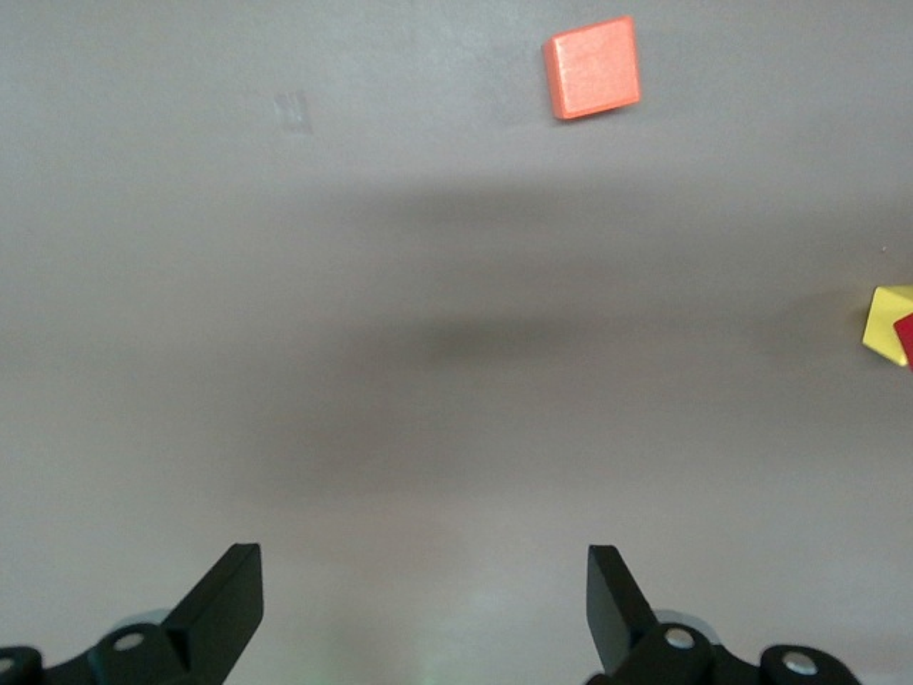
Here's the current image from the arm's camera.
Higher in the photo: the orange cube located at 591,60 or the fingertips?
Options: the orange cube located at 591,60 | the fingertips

the orange cube located at 591,60

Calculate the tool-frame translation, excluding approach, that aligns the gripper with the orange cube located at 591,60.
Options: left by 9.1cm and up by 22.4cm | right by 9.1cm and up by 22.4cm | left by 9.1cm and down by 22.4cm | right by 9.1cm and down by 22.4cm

right by 9.1cm and up by 22.4cm

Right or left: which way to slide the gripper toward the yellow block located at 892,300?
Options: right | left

right

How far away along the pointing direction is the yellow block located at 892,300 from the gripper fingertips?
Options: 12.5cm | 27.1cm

27.1cm

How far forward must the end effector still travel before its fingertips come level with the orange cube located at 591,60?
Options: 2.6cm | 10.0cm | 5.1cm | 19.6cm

19.6cm

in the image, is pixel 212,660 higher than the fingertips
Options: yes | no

no

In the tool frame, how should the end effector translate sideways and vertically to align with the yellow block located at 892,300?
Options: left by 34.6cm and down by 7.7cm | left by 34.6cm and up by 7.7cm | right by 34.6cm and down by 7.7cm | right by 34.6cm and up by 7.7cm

right by 34.6cm and up by 7.7cm

